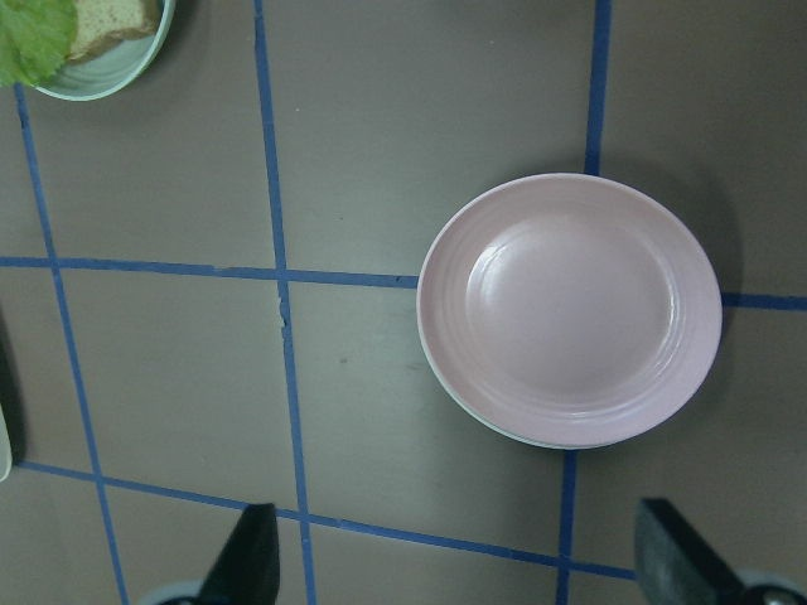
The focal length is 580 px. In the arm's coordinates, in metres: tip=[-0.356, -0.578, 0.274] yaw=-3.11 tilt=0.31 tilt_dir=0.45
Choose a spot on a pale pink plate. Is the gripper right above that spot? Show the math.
Pale pink plate: at (570, 311)
Where the gripper would land: (536, 292)
Error right in the image ~ 0.025 m
Error up in the image ~ -0.015 m
Image right, in the arm's axes = (cos(yaw), sin(yaw)) = (cos(-3.11), sin(-3.11)) = (-1.000, -0.032)
Image up, in the arm's axes = (-sin(yaw), cos(yaw)) = (0.032, -1.000)
Move = error right * image right + error up * image up = 0.025 * (-1.000, -0.032) + (-0.015) * (0.032, -1.000) = (-0.025, 0.014) m
Goal = tip + move = (-0.356, -0.578) + (-0.025, 0.014) = (-0.381, -0.564) m
Length of the move = sqrt((-0.025)**2 + 0.014**2) = 0.029 m
Lined up (within 0.02 m)? 0.029 >= 0.02, so no
